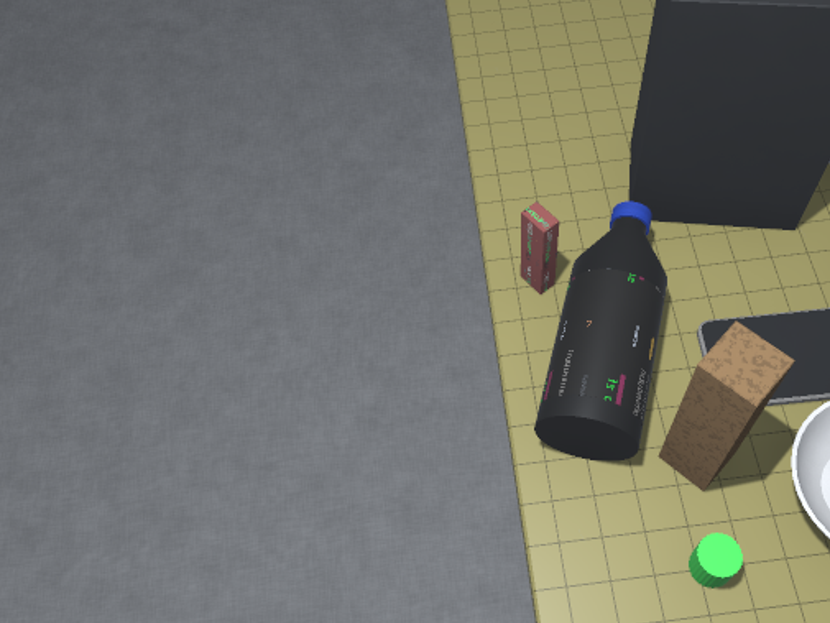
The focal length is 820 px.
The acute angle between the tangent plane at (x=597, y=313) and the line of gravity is 74°.
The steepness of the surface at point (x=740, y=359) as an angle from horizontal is 0°.
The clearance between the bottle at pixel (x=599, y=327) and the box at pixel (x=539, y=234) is 13 mm.
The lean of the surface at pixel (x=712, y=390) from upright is 0°.
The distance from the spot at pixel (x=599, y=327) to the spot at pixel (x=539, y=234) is 80 mm.
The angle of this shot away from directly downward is 32°.
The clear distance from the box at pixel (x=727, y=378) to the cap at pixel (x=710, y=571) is 36 mm.
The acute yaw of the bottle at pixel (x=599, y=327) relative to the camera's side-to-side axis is 74°.
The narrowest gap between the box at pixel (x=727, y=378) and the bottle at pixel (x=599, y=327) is 16 mm.
